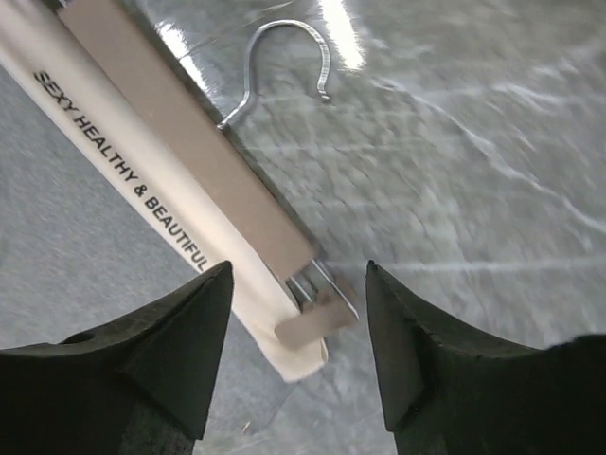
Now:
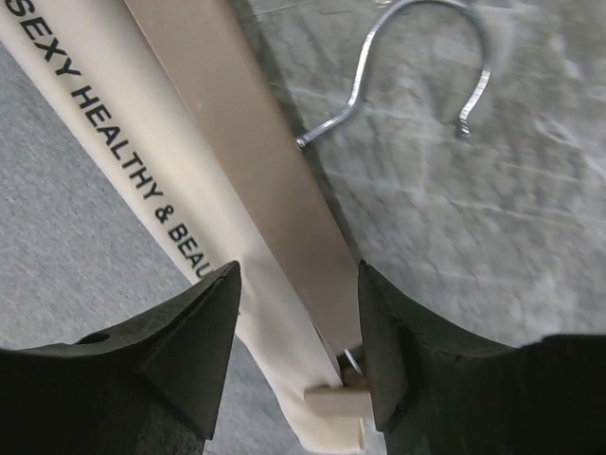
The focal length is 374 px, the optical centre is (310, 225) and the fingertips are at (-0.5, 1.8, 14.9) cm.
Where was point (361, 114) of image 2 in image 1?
[258, 104]
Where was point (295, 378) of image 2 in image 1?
[265, 320]
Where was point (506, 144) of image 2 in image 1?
[358, 100]
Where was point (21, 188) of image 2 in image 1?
[50, 208]
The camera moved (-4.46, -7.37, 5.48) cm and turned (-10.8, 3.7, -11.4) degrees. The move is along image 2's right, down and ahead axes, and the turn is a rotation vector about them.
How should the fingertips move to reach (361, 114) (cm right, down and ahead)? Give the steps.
Same point in image 1: (258, 104)
Lens distortion: small
Corrected for the turn = (258, 104) rotated by (10.8, -3.7, 11.4) degrees = (263, 7)
Shift in y = 7 − 114 = -107 px
Pixels from centre = 7 − 225 = -218 px
Depth = (focal length × move down − pixels from centre × move ahead) ÷ shift = (374 × (-7.37) − (-218) × 5.48) ÷ (-107) = (-2756.38 − (-1194.64)) ÷ (-107) = -1561.74 ÷ (-107) = 14.6 cm
Right of the camera = (x − centre x) × depth ÷ focal length = (361 − 310) × 14.6 ÷ 374 = 2.0 cm
Down from the camera = (y − centre y) × depth ÷ focal length = (114 − 225) × 14.6 ÷ 374 = -4.3 cm
Offset = (right, down, depth) − fingertips = (2.0, -4.3, 14.6) − (-0.5, 1.8, 14.9) = (2.5, -6.1, -0.3) cm
Between the fingers? no
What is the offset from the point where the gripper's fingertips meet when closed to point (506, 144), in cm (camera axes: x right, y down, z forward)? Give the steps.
Same point in image 1: (358, 100)
Lens distortion: small
Corrected for the turn = (358, 100) rotated by (10.8, -3.7, 11.4) degrees = (370, 28)
Shift in x = 370 − 506 = -136 px
Pixels from centre = 370 − 310 = 60 px
Depth = (focal length × move right − pixels from centre × move ahead) ÷ shift = (374 × (-4.46) − 60 × 5.48) ÷ (-136) = (-1668.04 − 328.8) ÷ (-136) = -1996.84 ÷ (-136) = 14.7 cm
Right of the camera = (x − centre x) × depth ÷ focal length = (506 − 310) × 14.7 ÷ 374 = 7.7 cm
Down from the camera = (y − centre y) × depth ÷ focal length = (144 − 225) × 14.7 ÷ 374 = -3.2 cm
Offset = (right, down, depth) − fingertips = (7.7, -3.2, 14.7) − (-0.5, 1.8, 14.9) = (8.2, -5.0, -0.2) cm
Between the fingers? no
